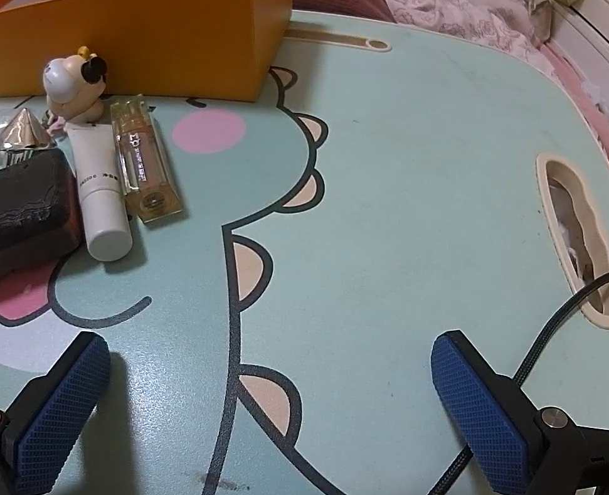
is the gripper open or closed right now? it's open, with its two fingers spread wide apart.
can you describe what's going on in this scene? a pale blue-green table with a cartoon print takes up most of the view, with a few small items grouped on the left near an orange box. two blue-padded gripper fingers reach in from the bottom, and a black cable runs along the right side. some pink fabric shows in the background.
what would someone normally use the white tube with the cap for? holding and squeezing out cream
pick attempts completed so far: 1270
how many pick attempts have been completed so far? 1270 pick attempts
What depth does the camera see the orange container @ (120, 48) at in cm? Looks like 16.7 cm.
